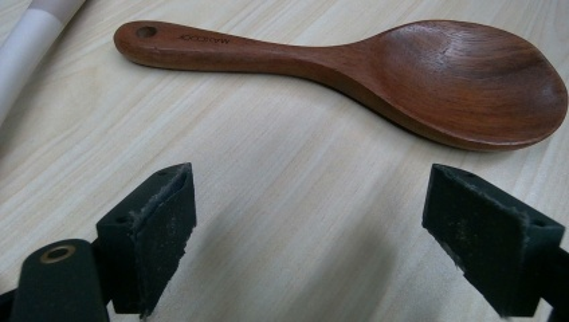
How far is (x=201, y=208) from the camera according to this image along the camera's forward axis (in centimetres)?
11.7

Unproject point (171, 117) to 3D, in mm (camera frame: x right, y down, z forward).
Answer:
(-53, -20, 136)

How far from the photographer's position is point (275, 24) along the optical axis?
16.7 centimetres

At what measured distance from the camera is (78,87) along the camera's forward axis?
141 millimetres

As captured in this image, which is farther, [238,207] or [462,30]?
[462,30]

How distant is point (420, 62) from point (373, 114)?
1.40 inches

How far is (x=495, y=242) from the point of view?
0.218 ft

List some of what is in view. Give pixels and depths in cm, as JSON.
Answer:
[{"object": "dark wooden spoon", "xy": [375, 74], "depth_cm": 13.5}]

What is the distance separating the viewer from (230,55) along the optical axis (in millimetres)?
138

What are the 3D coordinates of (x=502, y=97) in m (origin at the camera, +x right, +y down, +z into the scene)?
(0.104, -0.031, 0.138)

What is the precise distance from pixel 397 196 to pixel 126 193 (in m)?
0.11

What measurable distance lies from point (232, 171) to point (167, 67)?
6.8 cm

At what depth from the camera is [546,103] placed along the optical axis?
13.3 centimetres

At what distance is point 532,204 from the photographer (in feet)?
0.41

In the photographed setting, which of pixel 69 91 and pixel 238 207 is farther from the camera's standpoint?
pixel 69 91

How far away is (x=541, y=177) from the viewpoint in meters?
0.13

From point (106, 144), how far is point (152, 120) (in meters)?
0.02
